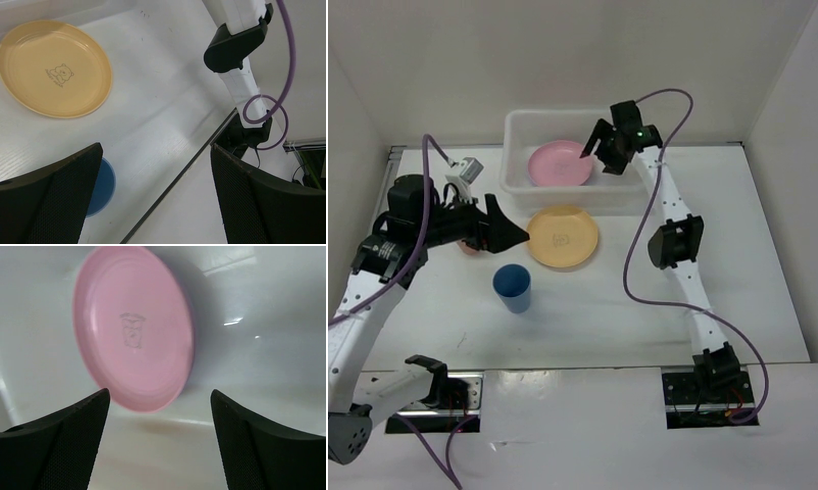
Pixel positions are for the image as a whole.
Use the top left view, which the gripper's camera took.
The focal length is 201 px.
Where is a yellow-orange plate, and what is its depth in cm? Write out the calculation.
Location: (53, 69)
Edges: (56, 21), (56, 117)
Apparent span = 117 - 21 = 96 px
Actual span ≈ 19.5 cm
Depth = focal length × actual span / apparent span = 201 × 19.5 / 96 = 40.8 cm
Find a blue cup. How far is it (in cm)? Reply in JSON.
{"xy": [105, 184], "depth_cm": 30.1}
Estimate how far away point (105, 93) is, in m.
0.438
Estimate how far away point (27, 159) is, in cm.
33.9
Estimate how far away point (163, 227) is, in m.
0.451
